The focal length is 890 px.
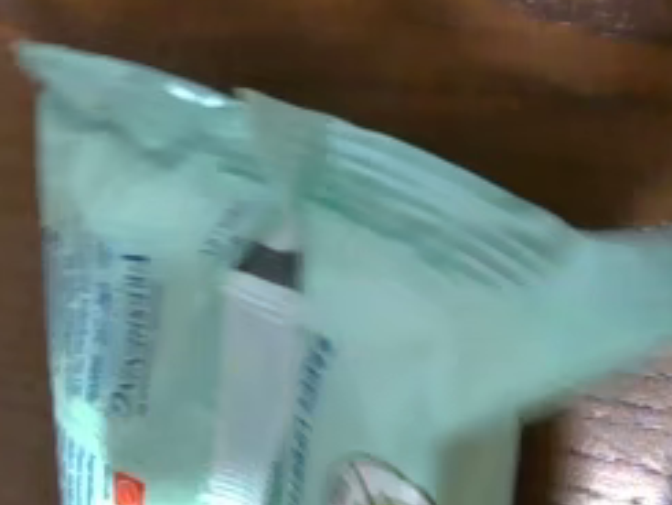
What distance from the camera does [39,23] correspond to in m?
0.135

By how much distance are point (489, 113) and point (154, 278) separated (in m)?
0.042

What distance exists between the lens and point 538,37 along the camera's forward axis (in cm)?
10.1

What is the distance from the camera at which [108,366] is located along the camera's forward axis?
101mm

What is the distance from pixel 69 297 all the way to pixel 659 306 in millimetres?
66

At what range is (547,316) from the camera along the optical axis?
3.34 inches

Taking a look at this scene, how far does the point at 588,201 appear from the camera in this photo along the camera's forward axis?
100mm

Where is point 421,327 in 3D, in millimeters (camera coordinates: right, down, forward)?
(8, 7, 83)

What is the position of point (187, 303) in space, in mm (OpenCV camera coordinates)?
(-16, 6, 95)

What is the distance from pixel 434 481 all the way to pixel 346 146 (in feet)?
0.113

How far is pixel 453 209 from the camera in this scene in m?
0.088

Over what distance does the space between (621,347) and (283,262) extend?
3.7 centimetres

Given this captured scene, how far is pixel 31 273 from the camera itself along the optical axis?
0.476ft

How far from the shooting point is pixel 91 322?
10.1 centimetres

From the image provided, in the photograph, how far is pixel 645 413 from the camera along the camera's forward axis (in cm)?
10.1

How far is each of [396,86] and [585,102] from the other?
22mm

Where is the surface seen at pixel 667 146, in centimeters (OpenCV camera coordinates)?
(3.4, -1.1, 9.6)

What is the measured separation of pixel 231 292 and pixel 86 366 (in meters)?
0.023
